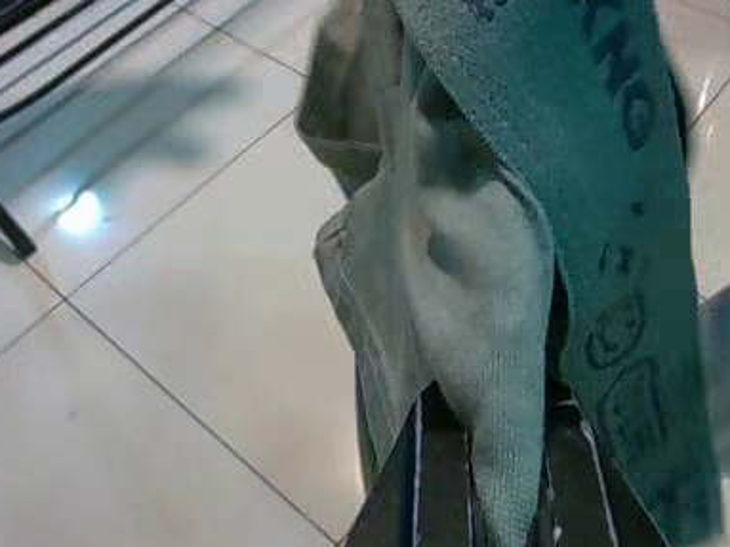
Question: Could you estimate how far pixel (616, 71) is from the camera? (in inches) Round it. Leave out the unit.
Answer: 4

Question: how far is it pixel (170, 418) to the cloth at (511, 183)
(in inches) Round it. Leave out the unit.
Answer: 39

Question: What's the camera's distance to pixel (521, 311)? (in inches) Round it. Leave out the unit.
Answer: 4

Question: Please compute the straight-line distance between pixel (551, 187) and pixel (218, 385). (in inches) Round it. Leave out the unit.
Answer: 39

Question: Quick one: how much further out is pixel (218, 385) than pixel (551, 187)? (in inches) Round it. Leave out the unit.
Answer: 37

Question: In terms of distance to the camera, which is greater: pixel (170, 418) or the cloth at (511, 183)?
Answer: pixel (170, 418)

